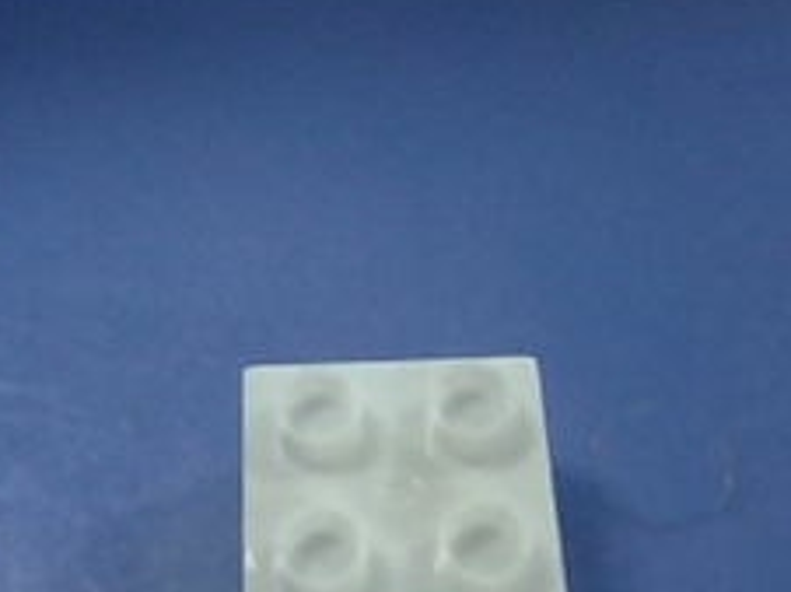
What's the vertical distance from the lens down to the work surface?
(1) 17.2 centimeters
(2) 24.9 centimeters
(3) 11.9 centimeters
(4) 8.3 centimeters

1

